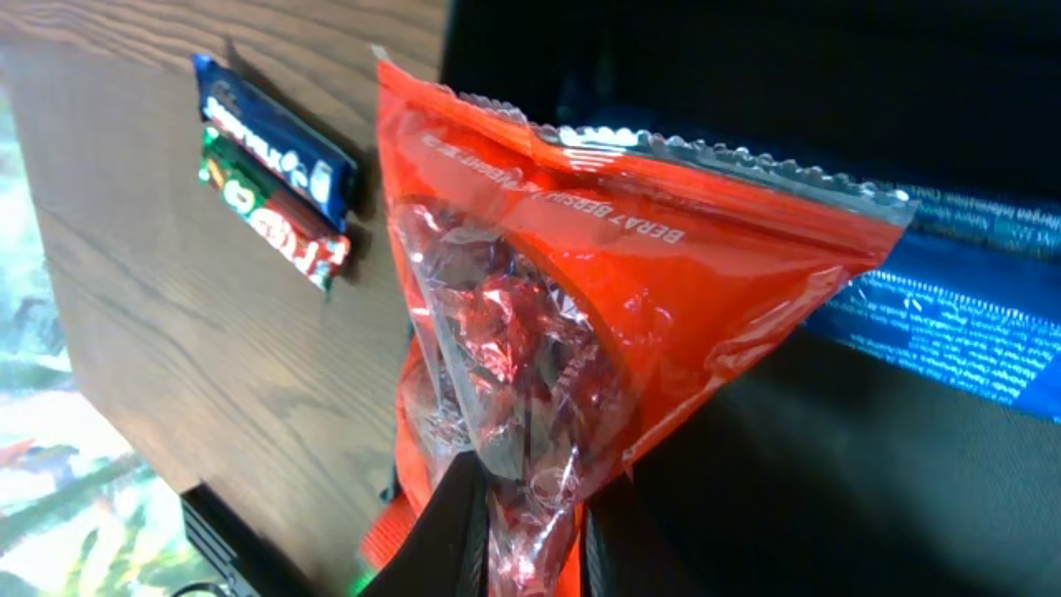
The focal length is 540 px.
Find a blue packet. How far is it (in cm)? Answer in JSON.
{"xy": [300, 156], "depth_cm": 26.6}
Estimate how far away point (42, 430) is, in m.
0.96
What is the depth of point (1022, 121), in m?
0.13
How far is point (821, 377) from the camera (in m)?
0.17
